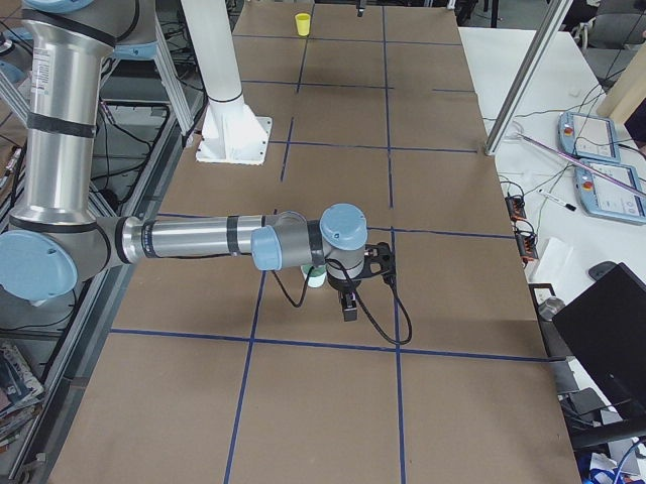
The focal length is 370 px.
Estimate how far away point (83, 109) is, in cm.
56.0
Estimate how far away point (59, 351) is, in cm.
172.7
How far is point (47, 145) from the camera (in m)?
0.550
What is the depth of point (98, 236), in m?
0.666
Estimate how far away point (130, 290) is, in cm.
110.6
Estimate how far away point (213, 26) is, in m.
1.070
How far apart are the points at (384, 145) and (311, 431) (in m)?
1.045
